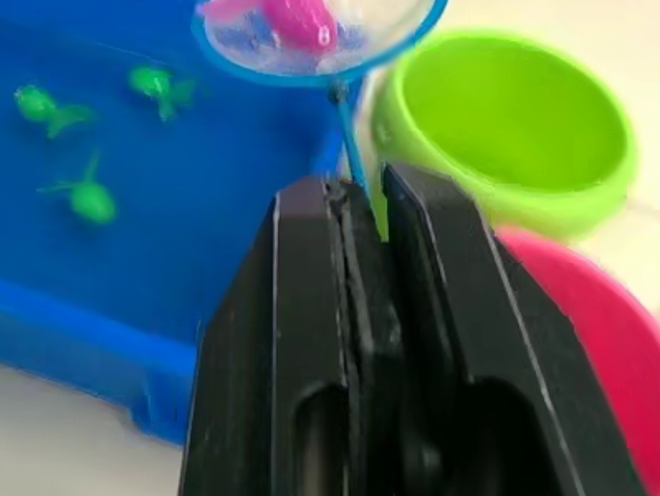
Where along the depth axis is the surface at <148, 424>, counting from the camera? 24.9 cm
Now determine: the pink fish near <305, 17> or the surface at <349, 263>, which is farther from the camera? The pink fish near <305, 17>
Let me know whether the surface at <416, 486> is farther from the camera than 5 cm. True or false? True
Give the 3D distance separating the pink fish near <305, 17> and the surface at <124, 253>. 13.8 cm
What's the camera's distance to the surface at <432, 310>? 6.4 cm
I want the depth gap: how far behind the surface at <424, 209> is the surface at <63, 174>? 22.4 cm
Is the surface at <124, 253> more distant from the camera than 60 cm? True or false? False
